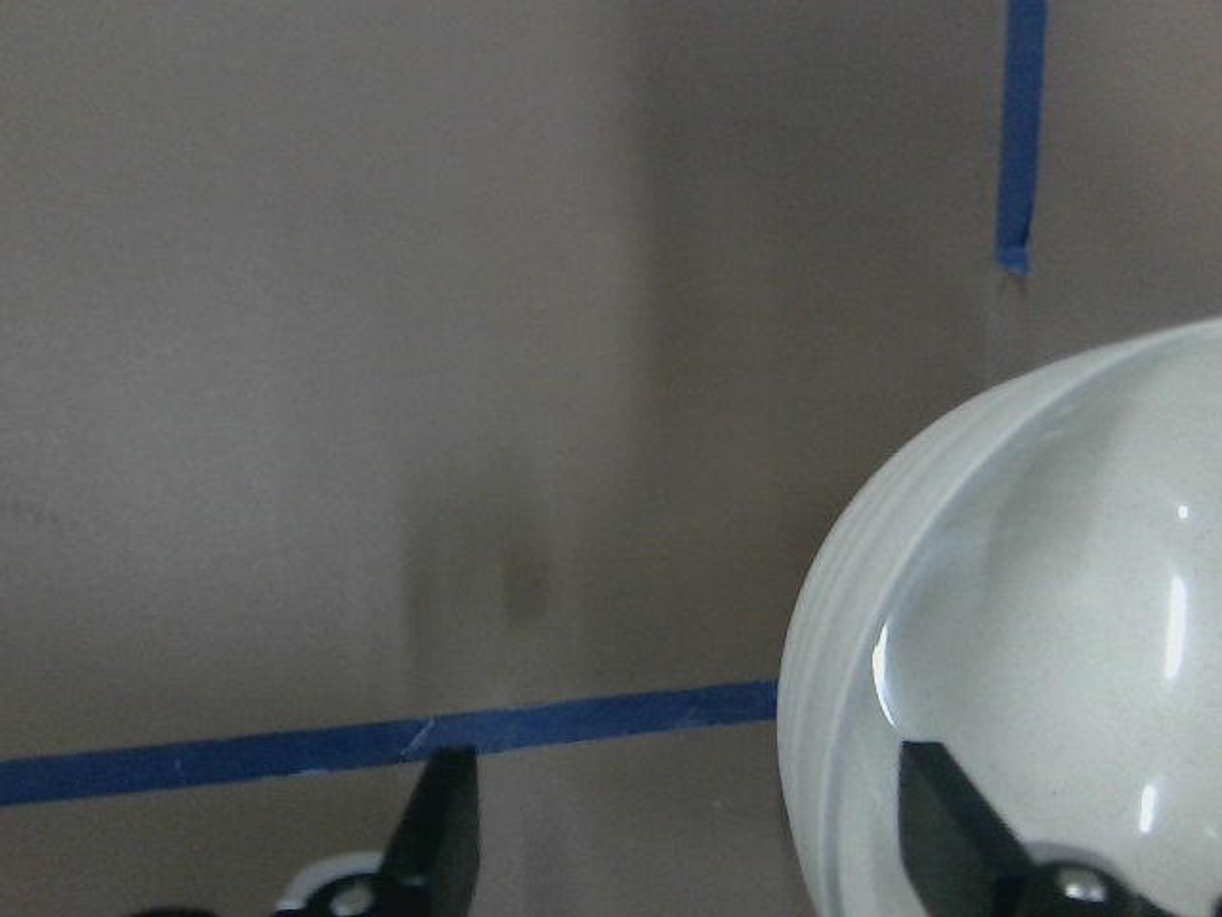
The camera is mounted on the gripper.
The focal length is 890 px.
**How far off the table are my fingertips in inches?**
The tips are 1.6in up.

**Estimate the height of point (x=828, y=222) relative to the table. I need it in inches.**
It's 0.0in up.

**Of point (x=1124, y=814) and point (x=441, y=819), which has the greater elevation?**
Point (x=441, y=819) is higher.

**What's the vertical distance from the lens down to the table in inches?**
The camera is at 7.3in.

